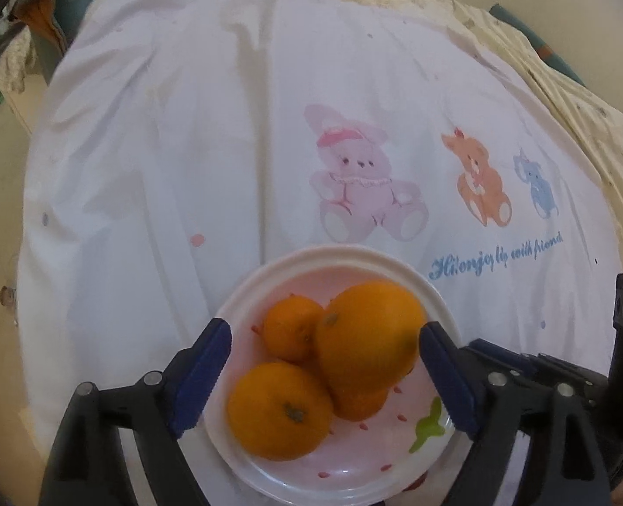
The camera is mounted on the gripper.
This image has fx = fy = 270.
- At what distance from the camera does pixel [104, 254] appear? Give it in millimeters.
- 149 mm
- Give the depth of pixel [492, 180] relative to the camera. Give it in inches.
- 11.3 in
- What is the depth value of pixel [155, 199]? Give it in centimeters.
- 17.7 cm
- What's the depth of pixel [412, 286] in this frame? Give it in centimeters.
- 20.2 cm
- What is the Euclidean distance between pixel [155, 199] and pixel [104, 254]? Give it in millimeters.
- 57 mm
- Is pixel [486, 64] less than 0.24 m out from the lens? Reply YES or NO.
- NO
